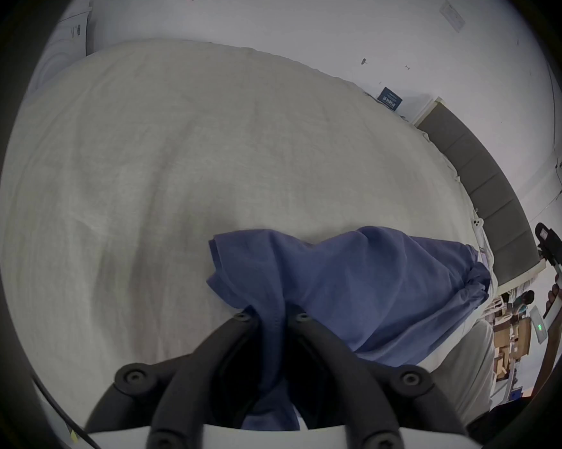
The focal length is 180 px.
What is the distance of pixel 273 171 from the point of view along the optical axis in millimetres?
179

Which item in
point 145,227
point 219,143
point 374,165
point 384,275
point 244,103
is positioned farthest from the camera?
point 374,165

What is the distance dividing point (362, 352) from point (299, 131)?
27.5cm

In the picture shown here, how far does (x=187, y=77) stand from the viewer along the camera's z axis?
0.740 ft

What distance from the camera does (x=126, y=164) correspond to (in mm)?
120

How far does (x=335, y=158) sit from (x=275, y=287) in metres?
0.205

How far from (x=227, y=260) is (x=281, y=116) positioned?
0.754 ft

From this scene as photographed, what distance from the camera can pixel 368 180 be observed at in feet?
0.818

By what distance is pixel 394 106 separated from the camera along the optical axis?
2.998 feet

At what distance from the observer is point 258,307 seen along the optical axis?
9.5cm

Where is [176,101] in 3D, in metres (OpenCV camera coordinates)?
(-0.140, -0.168, 0.183)

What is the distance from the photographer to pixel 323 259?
13.4 cm

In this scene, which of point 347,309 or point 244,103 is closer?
point 347,309

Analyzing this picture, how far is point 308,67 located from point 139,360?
97.7cm

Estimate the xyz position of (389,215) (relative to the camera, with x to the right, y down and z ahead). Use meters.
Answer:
(0.156, -0.014, 0.232)

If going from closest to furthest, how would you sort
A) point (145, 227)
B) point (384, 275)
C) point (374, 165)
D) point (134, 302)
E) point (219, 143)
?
point (134, 302) < point (145, 227) < point (384, 275) < point (219, 143) < point (374, 165)

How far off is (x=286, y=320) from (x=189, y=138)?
0.185 metres

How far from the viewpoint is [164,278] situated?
9.9 centimetres

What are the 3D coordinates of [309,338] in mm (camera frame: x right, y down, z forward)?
(13, 50, 68)

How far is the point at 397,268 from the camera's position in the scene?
0.483 ft

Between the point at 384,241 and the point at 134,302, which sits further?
the point at 384,241

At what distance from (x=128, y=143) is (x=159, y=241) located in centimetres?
12.0

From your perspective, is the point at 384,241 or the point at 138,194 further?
the point at 384,241
